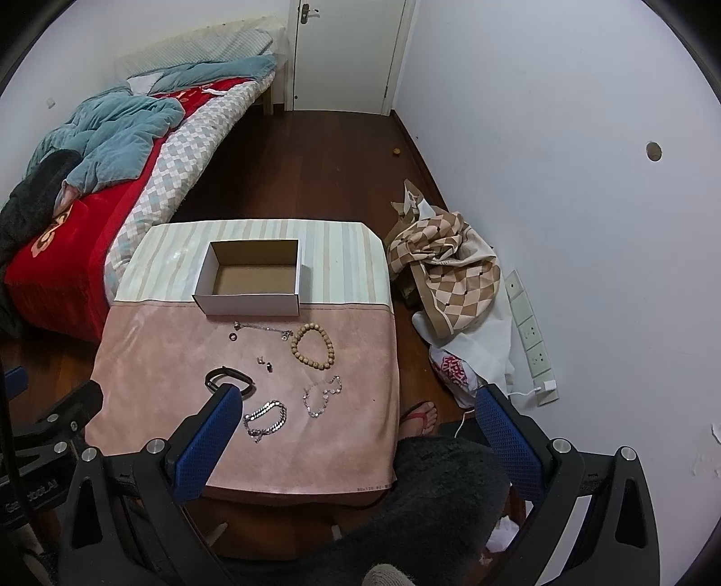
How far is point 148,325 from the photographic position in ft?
1.365

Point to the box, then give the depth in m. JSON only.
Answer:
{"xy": [250, 303], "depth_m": 0.435}

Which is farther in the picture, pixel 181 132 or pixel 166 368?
pixel 181 132

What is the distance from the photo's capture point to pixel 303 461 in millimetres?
356

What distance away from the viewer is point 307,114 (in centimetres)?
191.8

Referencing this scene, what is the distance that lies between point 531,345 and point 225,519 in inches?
42.28

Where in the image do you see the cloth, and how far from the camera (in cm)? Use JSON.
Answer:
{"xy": [180, 374], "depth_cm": 38.7}

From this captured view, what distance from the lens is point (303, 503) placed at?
1.102 ft

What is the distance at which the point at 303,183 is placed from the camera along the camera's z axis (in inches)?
53.76

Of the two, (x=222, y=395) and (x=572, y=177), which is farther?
(x=572, y=177)

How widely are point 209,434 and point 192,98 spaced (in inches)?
65.11

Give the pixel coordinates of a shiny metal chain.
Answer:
(266, 420)

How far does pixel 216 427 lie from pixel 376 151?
191.1 centimetres

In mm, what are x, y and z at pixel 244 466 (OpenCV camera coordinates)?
(-168, 237, 336)

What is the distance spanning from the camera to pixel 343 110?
2.011 metres

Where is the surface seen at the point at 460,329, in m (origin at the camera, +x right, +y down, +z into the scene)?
(0.315, 0.073, 0.817)

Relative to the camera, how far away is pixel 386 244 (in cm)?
106.8

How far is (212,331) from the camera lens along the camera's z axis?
43.7cm

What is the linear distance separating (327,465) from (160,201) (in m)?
0.762

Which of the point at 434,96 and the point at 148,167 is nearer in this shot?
the point at 148,167
